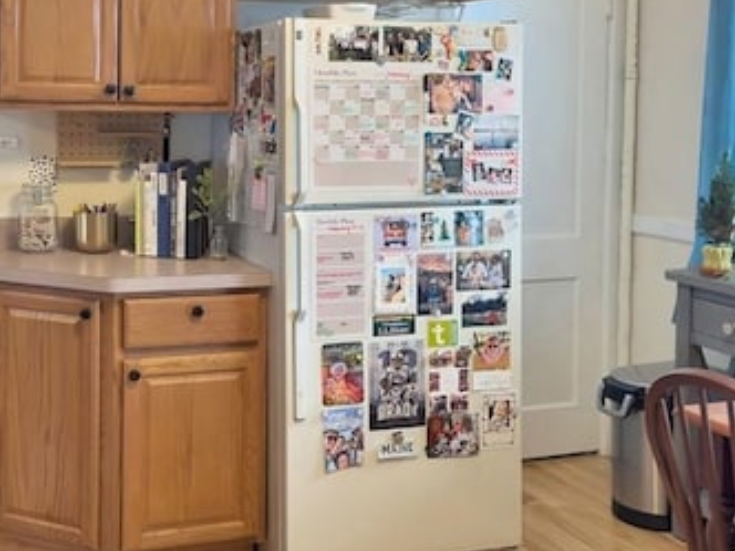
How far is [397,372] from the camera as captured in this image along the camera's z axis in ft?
12.2

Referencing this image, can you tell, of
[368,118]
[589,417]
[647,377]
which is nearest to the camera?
[368,118]

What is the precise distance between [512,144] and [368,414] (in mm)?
895

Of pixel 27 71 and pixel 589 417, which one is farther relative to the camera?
pixel 589 417

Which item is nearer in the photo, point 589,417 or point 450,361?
point 450,361

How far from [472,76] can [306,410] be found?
3.50 ft

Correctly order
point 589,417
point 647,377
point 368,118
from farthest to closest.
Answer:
point 589,417 > point 647,377 > point 368,118

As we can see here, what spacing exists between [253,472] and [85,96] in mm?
1205

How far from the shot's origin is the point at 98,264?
149 inches

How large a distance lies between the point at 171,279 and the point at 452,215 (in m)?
0.82

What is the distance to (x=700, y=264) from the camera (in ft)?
13.5

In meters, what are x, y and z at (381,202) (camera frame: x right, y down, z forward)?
(0.04, -0.21, 3.67)

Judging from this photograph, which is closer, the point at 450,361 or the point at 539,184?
the point at 450,361

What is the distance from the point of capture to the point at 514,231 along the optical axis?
383 centimetres

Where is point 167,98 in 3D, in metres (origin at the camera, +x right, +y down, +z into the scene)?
(-0.60, -0.53, 3.89)

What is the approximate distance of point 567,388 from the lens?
16.5 feet

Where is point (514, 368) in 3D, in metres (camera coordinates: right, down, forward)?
(0.44, 0.28, 3.89)

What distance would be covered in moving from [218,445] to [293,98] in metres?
1.01

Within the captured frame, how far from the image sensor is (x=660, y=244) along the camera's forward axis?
15.8 feet

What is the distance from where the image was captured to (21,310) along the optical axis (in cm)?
372

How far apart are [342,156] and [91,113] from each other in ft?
3.24

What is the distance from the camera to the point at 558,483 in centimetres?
477

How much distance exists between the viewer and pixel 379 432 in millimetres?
3718
